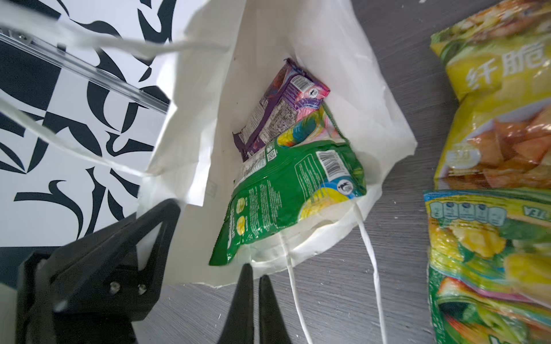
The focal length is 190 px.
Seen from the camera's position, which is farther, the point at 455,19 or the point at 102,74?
the point at 102,74

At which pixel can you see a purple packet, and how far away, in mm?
[283,104], 240 mm

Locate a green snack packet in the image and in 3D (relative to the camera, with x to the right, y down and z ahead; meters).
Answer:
[292,191], at (0.026, 0.016, 0.178)

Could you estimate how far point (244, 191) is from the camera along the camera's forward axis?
21.8 centimetres

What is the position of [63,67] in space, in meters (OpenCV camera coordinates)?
(-0.572, -0.284, 0.551)

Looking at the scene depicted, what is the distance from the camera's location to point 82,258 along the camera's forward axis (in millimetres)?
124

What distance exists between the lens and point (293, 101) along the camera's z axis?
0.228 m

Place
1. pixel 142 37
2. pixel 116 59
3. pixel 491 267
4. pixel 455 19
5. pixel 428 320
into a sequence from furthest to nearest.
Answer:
pixel 116 59 → pixel 142 37 → pixel 455 19 → pixel 428 320 → pixel 491 267

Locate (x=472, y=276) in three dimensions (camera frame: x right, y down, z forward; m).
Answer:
(0.145, 0.067, 0.134)

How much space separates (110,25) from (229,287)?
0.605 m

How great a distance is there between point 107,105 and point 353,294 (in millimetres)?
803

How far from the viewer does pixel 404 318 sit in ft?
0.571

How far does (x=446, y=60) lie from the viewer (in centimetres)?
16.2

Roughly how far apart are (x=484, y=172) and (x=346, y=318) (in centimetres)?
17.6

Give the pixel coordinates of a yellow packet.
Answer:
(501, 104)

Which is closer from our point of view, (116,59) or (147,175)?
(147,175)

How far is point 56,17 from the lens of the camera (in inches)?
17.40

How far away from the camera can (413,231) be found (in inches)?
7.24

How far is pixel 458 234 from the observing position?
14.2cm

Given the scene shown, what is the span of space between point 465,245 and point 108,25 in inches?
27.89
